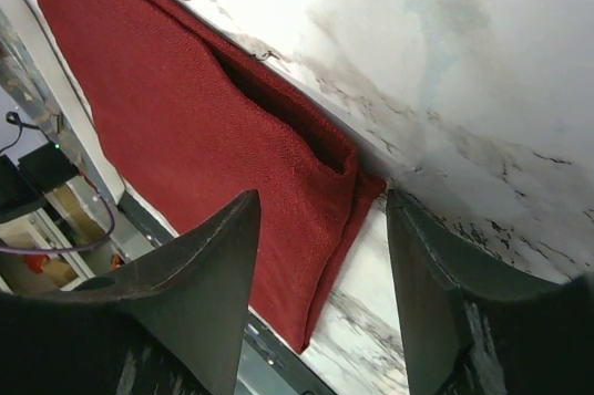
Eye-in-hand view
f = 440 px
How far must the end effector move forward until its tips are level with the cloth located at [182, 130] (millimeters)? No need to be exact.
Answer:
80 millimeters
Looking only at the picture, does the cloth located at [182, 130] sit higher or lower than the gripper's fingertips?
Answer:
higher
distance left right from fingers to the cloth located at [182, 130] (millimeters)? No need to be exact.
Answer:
left 81 millimeters
